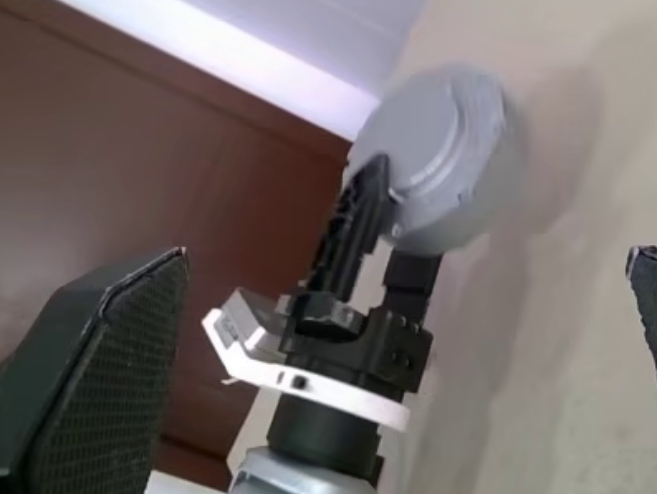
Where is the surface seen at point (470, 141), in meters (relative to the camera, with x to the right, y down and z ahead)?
(0.059, -0.043, 0.266)

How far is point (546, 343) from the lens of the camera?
291 millimetres

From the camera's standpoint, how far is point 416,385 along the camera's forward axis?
27.5 cm

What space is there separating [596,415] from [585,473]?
0.070ft

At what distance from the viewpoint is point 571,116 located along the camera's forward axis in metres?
0.338

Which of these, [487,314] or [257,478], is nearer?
[257,478]

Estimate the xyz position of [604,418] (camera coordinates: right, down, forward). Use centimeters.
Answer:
(10.3, 6.4, 24.3)

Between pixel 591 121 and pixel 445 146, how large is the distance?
10.0cm

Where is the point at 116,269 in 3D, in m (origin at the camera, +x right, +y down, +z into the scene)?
(-0.028, 0.003, 0.089)

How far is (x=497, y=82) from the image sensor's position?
0.891 ft

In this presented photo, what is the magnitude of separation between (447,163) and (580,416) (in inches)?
4.44

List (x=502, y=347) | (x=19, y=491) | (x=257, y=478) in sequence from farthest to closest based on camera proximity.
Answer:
(x=502, y=347) > (x=257, y=478) > (x=19, y=491)

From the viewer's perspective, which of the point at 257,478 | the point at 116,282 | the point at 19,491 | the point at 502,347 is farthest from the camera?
the point at 502,347

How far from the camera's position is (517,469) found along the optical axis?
0.920 ft

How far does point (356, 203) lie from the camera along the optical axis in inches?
10.99

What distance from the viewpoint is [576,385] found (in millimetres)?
264

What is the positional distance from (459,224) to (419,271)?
3.0 cm

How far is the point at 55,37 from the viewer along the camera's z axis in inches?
41.41

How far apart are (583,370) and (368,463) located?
94 mm

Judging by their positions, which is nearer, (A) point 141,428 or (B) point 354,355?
(A) point 141,428

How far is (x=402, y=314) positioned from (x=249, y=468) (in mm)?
89

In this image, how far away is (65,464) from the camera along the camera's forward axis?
2.54 inches

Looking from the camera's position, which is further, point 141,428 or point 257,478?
point 257,478
